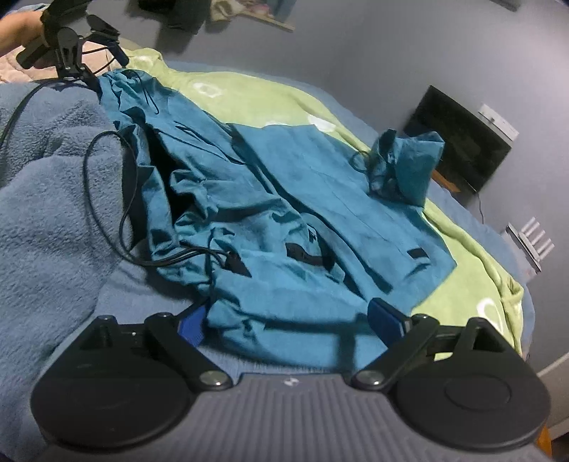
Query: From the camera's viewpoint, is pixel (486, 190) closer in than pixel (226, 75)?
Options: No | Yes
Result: No
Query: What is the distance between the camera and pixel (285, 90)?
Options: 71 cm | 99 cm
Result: 99 cm
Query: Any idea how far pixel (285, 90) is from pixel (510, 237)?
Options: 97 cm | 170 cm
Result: 170 cm
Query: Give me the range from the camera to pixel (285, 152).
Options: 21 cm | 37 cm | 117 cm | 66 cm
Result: 66 cm
